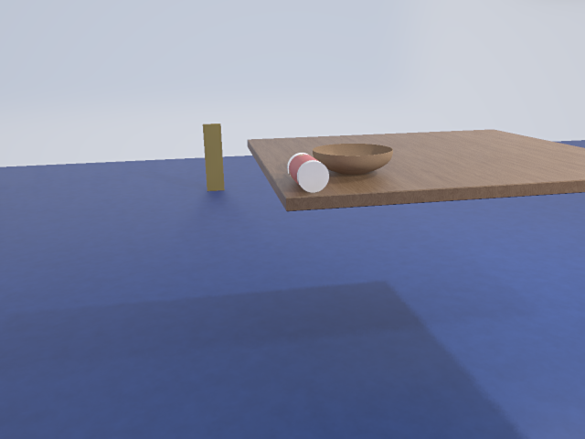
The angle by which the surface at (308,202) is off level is 90°.
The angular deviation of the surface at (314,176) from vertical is 0°.
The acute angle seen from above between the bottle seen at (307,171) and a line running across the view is 78°.
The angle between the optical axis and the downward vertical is 73°.
